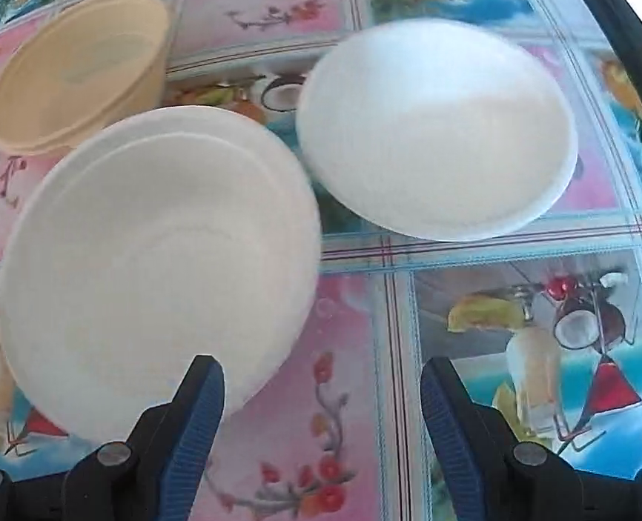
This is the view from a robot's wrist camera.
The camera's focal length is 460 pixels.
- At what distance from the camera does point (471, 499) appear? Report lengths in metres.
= 0.074
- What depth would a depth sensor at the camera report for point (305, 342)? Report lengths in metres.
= 0.205
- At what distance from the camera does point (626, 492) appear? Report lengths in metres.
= 0.066
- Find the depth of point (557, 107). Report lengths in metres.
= 0.188
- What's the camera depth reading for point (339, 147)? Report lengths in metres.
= 0.212
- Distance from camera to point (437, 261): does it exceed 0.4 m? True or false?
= false
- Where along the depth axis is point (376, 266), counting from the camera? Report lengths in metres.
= 0.215
